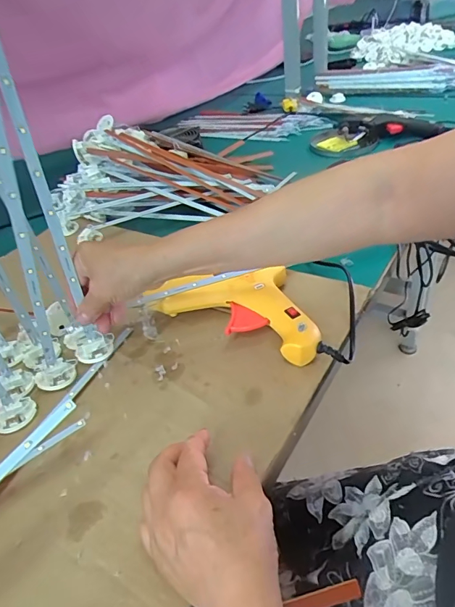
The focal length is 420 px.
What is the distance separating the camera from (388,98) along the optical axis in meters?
1.057

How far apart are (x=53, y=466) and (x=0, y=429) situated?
7.8cm

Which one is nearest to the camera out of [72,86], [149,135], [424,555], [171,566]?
[171,566]

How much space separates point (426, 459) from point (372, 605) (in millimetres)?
213

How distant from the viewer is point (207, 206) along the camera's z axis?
68.8 centimetres

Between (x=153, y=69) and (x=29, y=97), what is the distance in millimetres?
360

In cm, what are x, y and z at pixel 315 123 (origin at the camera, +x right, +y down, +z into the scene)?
(20.6, -42.1, 98.1)

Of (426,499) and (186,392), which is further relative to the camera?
(186,392)

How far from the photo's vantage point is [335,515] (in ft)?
1.611

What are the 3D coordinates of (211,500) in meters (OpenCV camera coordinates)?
(-0.010, 0.123, 0.263)

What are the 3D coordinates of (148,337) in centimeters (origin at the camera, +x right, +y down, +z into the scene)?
(-8.8, 3.8, 46.6)

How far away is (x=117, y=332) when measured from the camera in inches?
18.86

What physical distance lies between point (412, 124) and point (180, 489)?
84.7 centimetres

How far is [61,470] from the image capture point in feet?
1.142

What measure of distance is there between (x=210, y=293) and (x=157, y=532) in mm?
258

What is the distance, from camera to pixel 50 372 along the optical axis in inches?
16.66

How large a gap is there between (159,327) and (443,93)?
0.998 m

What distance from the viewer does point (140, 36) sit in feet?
2.982

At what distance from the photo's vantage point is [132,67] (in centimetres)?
102.9

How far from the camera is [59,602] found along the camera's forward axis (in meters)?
0.275

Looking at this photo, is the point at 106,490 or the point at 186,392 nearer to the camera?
the point at 106,490

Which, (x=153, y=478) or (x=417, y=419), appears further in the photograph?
(x=417, y=419)

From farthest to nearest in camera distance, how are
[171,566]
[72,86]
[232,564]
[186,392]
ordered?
1. [72,86]
2. [186,392]
3. [171,566]
4. [232,564]
